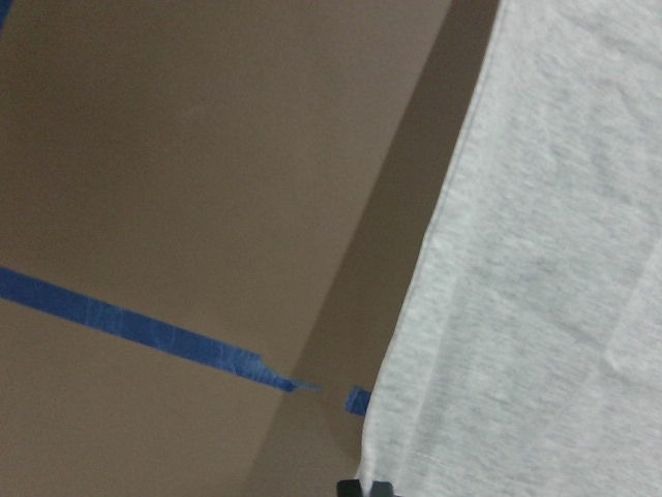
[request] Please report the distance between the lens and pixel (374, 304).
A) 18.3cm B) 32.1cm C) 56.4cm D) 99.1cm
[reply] A
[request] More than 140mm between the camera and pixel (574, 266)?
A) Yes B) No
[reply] A
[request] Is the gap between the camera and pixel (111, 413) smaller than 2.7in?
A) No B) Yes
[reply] A
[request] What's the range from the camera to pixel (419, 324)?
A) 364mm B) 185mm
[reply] B
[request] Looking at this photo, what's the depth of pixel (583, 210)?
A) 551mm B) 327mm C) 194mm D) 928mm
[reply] C
